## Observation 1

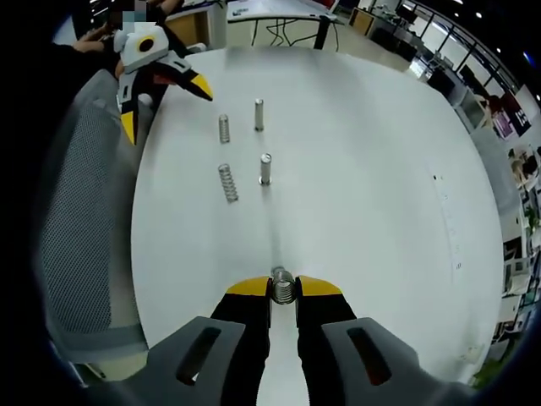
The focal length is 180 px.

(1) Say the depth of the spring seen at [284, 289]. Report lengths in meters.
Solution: In camera coordinates, the spring seen at [284, 289] has a depth of 0.106 m.
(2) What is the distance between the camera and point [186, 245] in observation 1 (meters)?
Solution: Point [186, 245] in observation 1 has a depth from the camera of 0.202 m.
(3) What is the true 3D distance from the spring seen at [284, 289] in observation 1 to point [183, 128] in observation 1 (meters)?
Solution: The actual distance between the spring seen at [284, 289] in observation 1 and point [183, 128] in observation 1 is close to 0.295 m.
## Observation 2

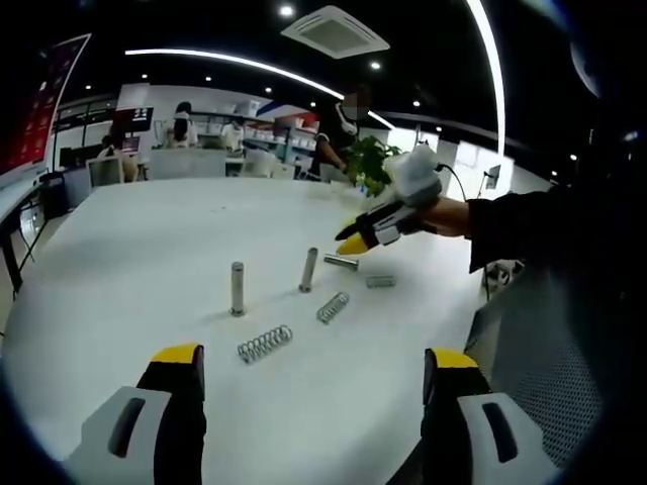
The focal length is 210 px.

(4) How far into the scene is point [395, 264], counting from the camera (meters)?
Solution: The distance from the camera to point [395, 264] is 0.418 m.
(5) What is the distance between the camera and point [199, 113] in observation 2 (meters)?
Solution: Point [199, 113] in observation 2 sits 3.072 m from the camera.
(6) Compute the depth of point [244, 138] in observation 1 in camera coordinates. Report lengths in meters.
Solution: From the lens, point [244, 138] in observation 1 is about 0.265 m away.
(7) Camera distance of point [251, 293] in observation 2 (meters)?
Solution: The camera is separated from point [251, 293] in observation 2 by 0.244 m.
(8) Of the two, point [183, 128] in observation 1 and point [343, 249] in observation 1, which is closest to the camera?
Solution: Point [183, 128] in observation 1 and point [343, 249] in observation 1 differ in depth, and the closer of them is point [343, 249] in observation 1.
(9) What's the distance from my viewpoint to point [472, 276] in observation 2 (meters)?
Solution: The depth of point [472, 276] in observation 2 is 0.458 m.
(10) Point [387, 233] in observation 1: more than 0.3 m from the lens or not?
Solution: no
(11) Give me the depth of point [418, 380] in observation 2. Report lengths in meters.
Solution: Point [418, 380] in observation 2 appears at a camera distance of 0.167 m.
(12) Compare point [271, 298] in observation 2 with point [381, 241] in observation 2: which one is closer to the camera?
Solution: Weighing point [271, 298] in observation 2 against point [381, 241] in observation 2 for camera distance, the nearer is point [271, 298] in observation 2.
